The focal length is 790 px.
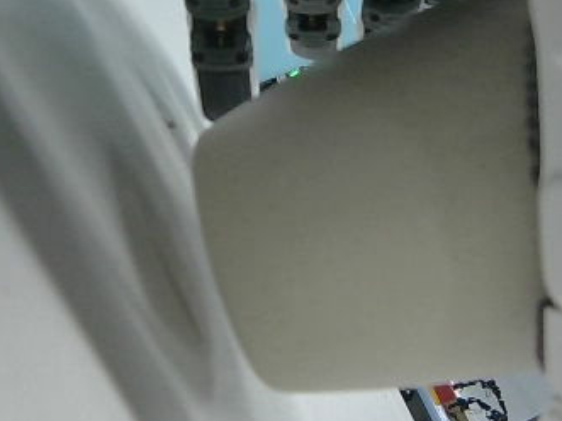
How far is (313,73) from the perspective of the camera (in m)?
0.116

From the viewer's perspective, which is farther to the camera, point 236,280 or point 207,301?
point 207,301

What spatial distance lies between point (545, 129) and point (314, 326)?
4.7 centimetres

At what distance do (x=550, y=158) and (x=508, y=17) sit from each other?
2.8cm

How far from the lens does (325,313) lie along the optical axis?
112mm

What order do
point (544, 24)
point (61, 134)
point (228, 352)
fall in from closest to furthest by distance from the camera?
point (544, 24) < point (61, 134) < point (228, 352)

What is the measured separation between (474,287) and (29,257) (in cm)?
5.8

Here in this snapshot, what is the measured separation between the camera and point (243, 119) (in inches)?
4.68

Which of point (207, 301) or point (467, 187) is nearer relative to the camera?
point (467, 187)

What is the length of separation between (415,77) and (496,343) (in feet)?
0.126

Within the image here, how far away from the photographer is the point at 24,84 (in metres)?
0.125

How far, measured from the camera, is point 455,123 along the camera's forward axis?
0.101m

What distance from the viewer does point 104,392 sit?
104 mm

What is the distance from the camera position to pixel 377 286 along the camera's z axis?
0.355ft

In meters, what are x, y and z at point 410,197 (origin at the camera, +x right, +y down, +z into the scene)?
(0.017, -0.002, 0.103)

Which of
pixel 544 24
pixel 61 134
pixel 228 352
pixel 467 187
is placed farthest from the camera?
pixel 228 352

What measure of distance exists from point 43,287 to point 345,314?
41 mm

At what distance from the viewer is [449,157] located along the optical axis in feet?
0.332

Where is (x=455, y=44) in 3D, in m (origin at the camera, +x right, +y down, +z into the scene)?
(0.024, -0.022, 0.103)

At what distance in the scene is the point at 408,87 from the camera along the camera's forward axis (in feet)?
0.341

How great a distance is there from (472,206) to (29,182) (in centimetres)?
6.1

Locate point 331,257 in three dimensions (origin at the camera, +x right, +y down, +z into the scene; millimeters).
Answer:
(7, 6, 108)

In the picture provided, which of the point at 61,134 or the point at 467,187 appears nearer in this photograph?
the point at 467,187
